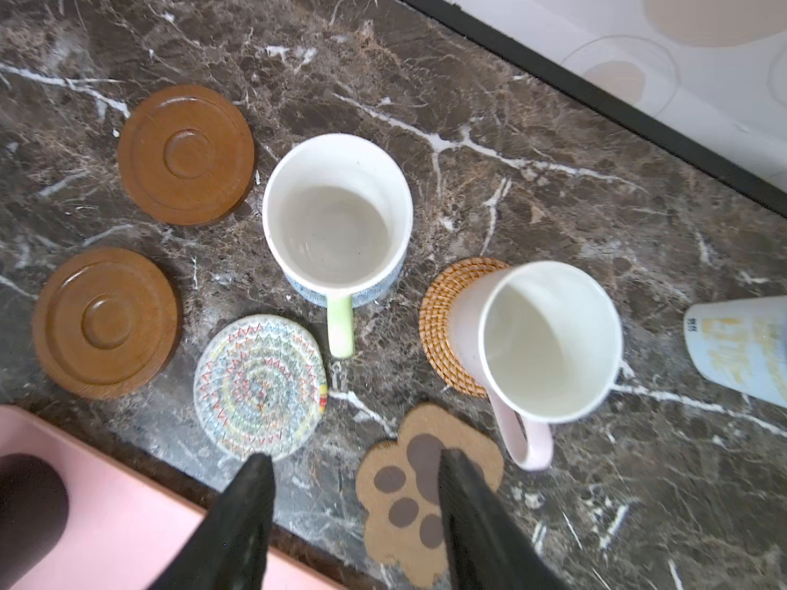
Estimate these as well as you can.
Across the image, toward the brown saucer-like disc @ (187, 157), which way does the brown paw-shaped coaster @ (398, 474) need to go? Left or right?
Answer:
left
Does the gripper lie to the left of the pink rectangular tray @ (133, 524)? (yes/no)
Answer:
no
To put the brown saucer-like disc at the pink rectangular tray @ (133, 524), which way in the frame must it move? Answer with up or down.
Answer:
down
Which way does the brown paw-shaped coaster @ (398, 474) have to go in the picture to reach the brown saucer-like disc? Up or down?
Answer:
up
